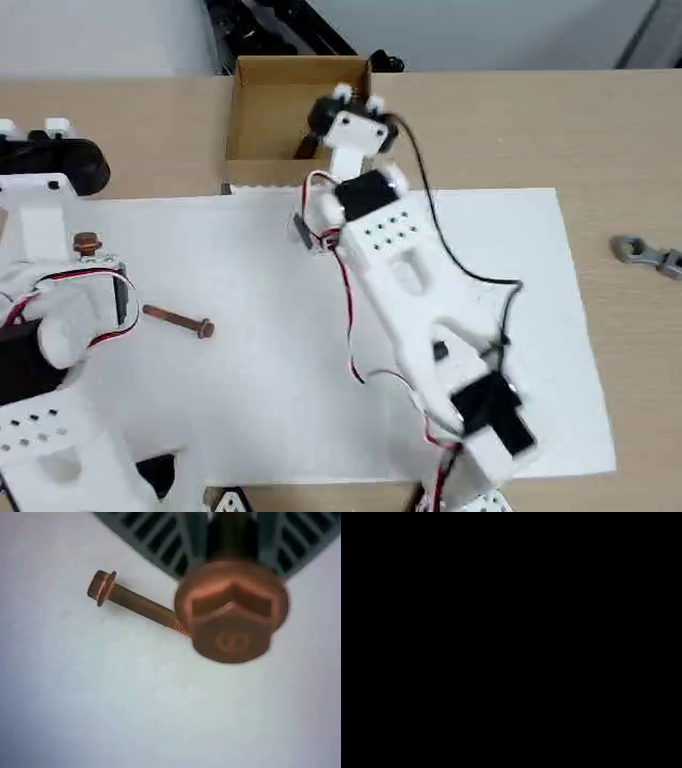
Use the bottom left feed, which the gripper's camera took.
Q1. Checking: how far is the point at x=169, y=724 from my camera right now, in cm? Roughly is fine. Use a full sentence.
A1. From the viewpoint of this photo, the point at x=169, y=724 is 28 centimetres away.

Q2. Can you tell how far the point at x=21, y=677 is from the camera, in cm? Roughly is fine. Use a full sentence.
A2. Looking through the camera, the point at x=21, y=677 is about 30 centimetres away.

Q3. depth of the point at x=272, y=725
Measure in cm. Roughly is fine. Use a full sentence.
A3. The depth of the point at x=272, y=725 is 28 centimetres.

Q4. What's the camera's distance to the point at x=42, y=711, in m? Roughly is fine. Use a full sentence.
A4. In camera coordinates, the point at x=42, y=711 has a depth of 0.29 metres.

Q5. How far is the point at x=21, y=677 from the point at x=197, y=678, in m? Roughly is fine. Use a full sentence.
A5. The point at x=21, y=677 and the point at x=197, y=678 are 0.21 metres apart.

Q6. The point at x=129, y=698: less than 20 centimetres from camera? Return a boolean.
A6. False

